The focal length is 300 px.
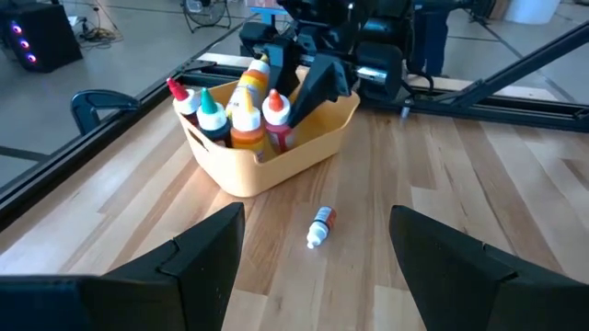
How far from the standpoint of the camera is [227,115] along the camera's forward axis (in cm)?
30.1

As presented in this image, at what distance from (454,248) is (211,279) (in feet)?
0.198

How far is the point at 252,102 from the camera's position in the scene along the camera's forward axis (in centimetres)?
30.1

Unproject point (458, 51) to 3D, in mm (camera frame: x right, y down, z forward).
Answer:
(1815, -1297, 3304)

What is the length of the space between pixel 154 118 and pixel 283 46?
27.1cm

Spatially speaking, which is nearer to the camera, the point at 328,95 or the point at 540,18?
the point at 328,95

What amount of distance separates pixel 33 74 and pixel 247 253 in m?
3.397

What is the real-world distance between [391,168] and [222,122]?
0.228m

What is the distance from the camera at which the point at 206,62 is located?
0.611 meters

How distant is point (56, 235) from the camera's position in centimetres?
29.0

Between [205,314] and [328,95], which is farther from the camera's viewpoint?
[328,95]

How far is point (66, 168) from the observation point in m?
0.357

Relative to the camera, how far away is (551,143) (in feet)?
1.494

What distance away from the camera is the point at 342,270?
0.272 m

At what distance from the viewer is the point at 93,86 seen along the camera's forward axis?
2.475 meters

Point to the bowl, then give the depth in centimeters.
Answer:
(262,170), 31.6 centimeters

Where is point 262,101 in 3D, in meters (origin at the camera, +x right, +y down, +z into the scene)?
(-0.035, -0.070, 0.313)

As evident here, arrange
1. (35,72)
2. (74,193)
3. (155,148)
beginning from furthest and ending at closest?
(35,72)
(155,148)
(74,193)
